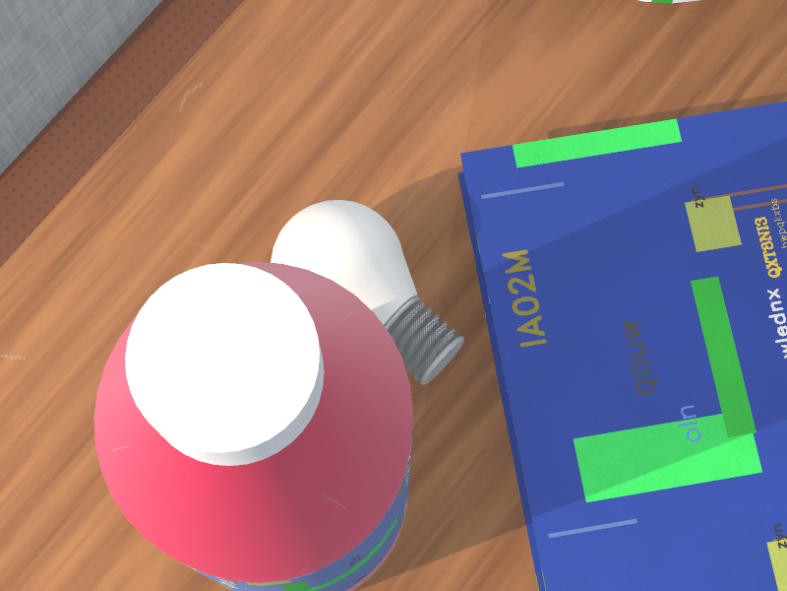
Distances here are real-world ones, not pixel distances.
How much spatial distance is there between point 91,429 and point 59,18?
683 mm

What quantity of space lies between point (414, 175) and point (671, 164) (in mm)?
71

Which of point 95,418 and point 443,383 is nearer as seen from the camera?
point 95,418

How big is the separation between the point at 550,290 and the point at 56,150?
2.558 ft

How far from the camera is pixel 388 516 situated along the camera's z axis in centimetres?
27.3

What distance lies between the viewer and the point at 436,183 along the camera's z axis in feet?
1.258

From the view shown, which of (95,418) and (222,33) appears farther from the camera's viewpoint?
(222,33)

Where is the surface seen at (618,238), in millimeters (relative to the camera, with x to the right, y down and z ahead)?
(60, -15, 362)

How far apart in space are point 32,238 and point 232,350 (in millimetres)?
188

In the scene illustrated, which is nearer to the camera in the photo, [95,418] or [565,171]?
[95,418]

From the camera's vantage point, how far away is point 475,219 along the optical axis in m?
0.364

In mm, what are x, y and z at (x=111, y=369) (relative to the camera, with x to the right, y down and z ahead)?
(-52, 14, 252)

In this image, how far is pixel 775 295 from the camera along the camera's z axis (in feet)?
1.174

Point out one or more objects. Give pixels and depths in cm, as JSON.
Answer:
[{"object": "bottle", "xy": [259, 428], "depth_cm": 20.6}]

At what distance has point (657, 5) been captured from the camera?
399 mm

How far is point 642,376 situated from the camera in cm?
35.2

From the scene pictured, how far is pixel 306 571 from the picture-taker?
25.7cm

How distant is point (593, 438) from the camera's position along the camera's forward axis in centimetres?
34.7
